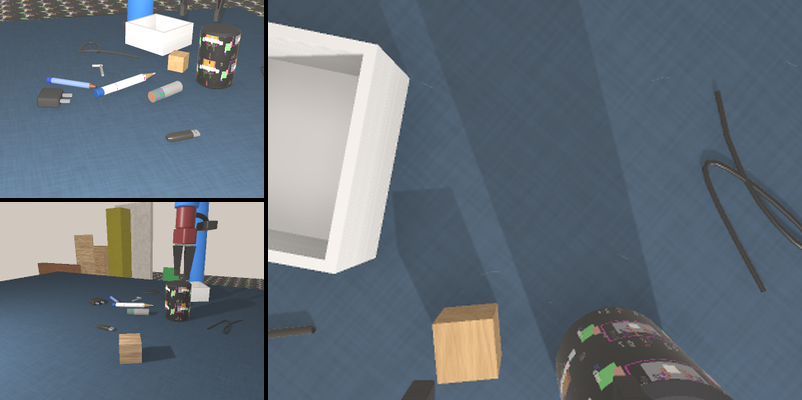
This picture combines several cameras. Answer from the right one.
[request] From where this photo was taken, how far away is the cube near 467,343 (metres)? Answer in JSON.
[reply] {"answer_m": 0.219}
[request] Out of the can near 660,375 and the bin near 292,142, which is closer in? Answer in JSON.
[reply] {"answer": "can"}
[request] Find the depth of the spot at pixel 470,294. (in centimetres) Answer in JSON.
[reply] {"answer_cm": 25.3}
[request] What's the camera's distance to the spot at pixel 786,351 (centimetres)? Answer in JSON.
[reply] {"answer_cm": 25.8}
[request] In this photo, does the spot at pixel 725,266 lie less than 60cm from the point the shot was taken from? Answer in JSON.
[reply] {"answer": true}
